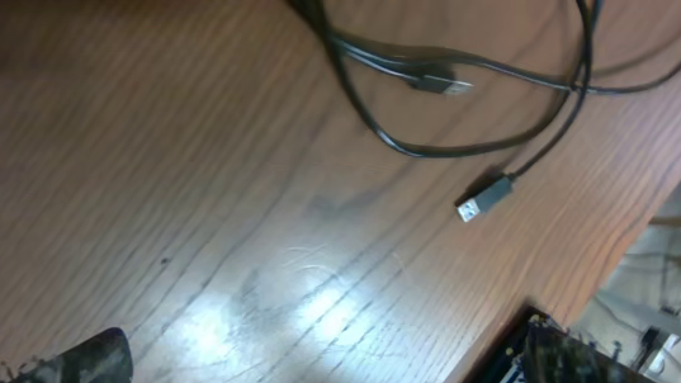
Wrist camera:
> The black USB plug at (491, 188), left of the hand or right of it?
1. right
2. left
1
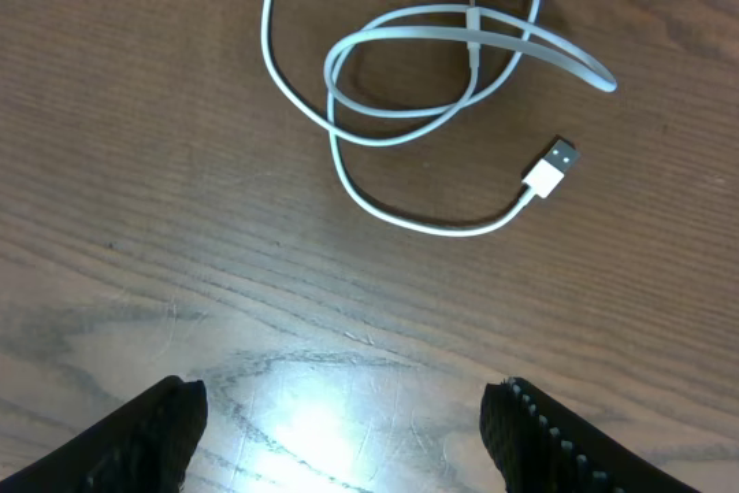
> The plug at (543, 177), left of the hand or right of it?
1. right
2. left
1
